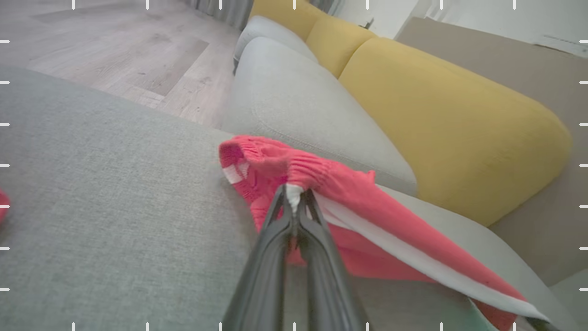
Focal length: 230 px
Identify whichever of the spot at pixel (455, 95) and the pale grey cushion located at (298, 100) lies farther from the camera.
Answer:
the spot at pixel (455, 95)
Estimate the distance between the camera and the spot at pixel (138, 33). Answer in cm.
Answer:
137.1 cm
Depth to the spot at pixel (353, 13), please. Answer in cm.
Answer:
231.0 cm
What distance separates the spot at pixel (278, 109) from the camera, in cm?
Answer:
53.2 cm
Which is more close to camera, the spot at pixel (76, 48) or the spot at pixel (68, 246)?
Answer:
the spot at pixel (68, 246)
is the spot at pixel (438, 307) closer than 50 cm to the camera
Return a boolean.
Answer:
true
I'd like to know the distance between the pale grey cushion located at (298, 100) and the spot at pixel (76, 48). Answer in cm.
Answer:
110.4 cm
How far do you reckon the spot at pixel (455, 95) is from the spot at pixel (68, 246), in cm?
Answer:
92.2 cm
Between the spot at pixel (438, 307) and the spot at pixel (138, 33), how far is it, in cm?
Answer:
192.1 cm
